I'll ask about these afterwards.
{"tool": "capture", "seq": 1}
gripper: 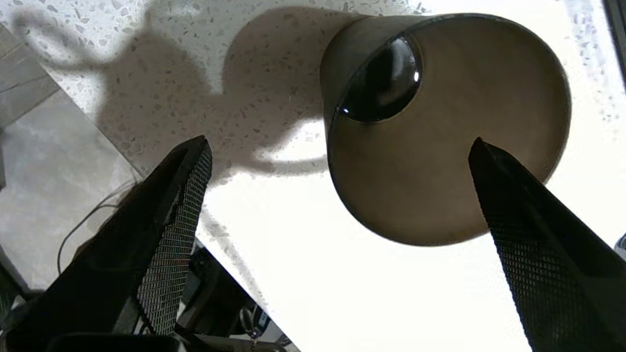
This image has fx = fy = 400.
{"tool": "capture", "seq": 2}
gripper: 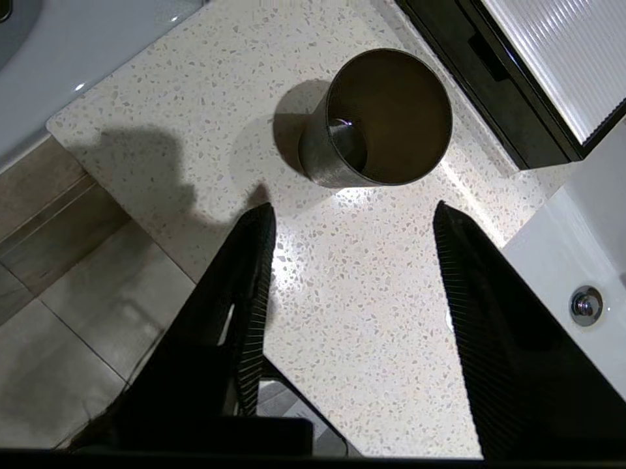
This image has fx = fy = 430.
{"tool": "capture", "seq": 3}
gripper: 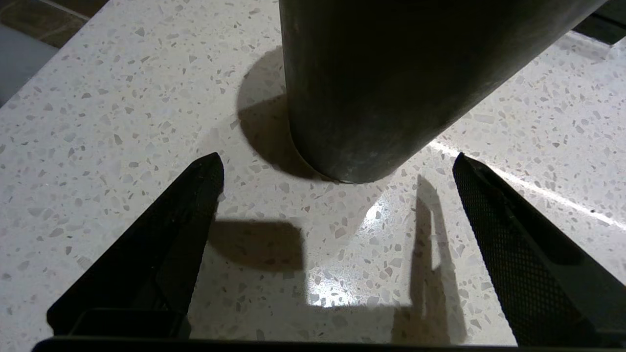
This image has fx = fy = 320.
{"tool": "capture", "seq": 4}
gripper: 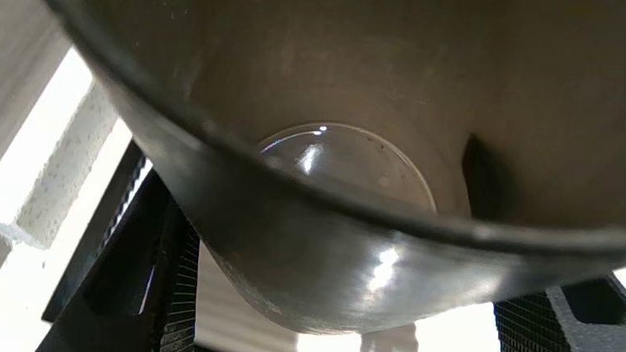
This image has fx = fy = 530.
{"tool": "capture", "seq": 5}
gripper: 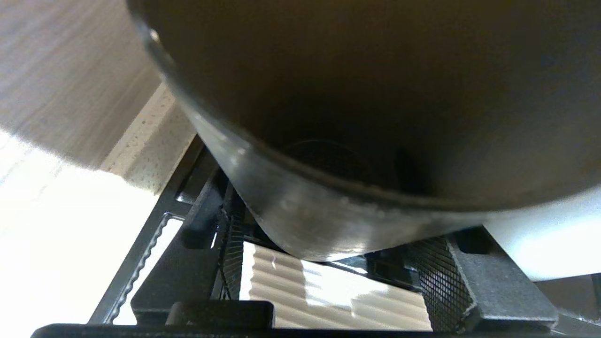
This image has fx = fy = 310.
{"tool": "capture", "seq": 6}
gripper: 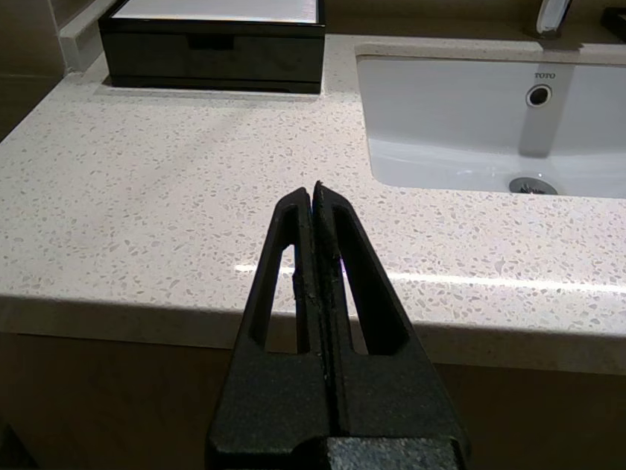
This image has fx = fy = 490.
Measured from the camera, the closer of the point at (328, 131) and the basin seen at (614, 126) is the point at (328, 131).
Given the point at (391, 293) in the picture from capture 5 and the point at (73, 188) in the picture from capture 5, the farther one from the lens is the point at (73, 188) in the picture from capture 5.
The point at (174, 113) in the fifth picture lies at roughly 7.9 inches from the camera.
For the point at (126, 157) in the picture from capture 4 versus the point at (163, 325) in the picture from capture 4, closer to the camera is the point at (163, 325) in the picture from capture 4.
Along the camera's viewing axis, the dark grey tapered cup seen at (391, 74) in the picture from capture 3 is 2.7 inches out.
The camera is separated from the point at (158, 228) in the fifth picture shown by 5.4 inches.
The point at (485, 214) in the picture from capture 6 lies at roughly 14.0 inches from the camera.
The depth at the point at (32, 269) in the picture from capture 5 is 5.9 inches.
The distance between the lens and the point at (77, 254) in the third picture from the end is 7.5 inches.
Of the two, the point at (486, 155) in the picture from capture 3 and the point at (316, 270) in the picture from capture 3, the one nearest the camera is the point at (316, 270) in the picture from capture 3.
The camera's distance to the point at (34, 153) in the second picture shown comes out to 20.5 inches.
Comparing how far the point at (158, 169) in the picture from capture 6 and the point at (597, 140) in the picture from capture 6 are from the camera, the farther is the point at (597, 140) in the picture from capture 6.
